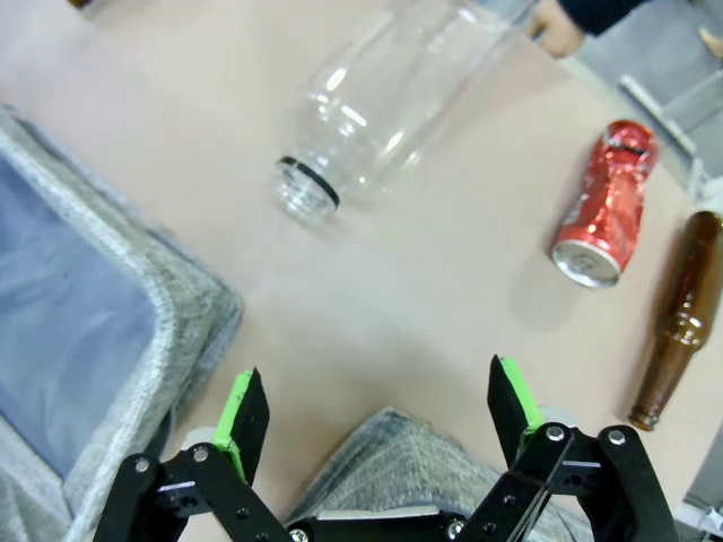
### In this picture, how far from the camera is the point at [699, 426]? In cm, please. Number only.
28.0

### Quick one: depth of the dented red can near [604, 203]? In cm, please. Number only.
23.6

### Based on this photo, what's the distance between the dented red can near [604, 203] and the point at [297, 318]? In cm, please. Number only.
21.3

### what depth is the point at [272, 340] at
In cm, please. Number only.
24.4

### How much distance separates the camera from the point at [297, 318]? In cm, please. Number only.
24.7

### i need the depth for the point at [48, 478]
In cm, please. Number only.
21.0

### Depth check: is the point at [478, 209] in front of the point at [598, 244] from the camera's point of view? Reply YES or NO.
NO

